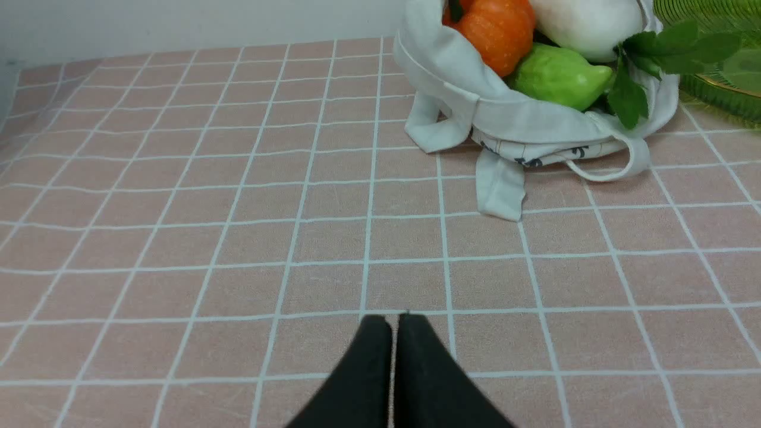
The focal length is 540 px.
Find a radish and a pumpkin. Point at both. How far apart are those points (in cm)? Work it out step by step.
Radish: pixel (585, 23), depth ≈ 35.0 cm
Pumpkin: pixel (496, 30), depth ≈ 35.6 cm
Difference in the image plane ≈ 5.6 cm
Depth difference = 35.6 − 35.0 = 0.6 cm
Total distance = √(difference in the image plane² + depth difference²) = √(5.6² + 0.6²) = 5.6 cm
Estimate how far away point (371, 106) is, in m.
0.45
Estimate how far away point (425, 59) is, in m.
0.32
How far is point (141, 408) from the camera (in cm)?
25.4
